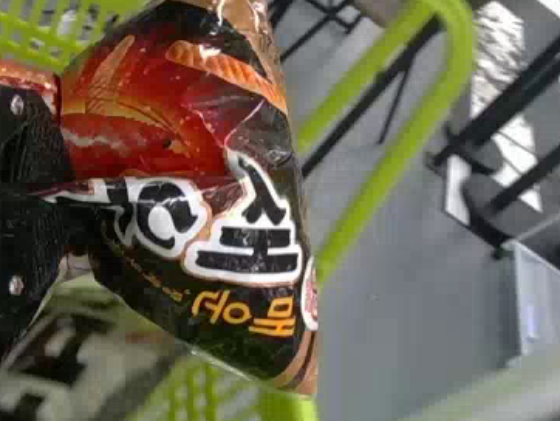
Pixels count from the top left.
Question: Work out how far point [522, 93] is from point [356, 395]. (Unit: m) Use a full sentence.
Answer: Measured in 3D, the distance from point [522, 93] to point [356, 395] is 1.35 metres.

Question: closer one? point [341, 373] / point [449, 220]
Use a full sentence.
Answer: In this photo, of point [341, 373] and point [449, 220], the one closer to the camera is point [341, 373].

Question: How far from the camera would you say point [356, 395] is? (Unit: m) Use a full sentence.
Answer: The z-distance from the camera to point [356, 395] is 1.54 metres.

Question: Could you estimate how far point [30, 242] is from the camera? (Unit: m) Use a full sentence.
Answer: The camera is separated from point [30, 242] by 0.14 metres.

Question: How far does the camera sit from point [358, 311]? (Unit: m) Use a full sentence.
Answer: Seen from the camera, point [358, 311] lies at a depth of 1.71 metres.

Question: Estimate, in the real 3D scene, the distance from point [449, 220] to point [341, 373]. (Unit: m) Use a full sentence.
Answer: The vector from point [449, 220] to point [341, 373] has a length of 0.87 metres.

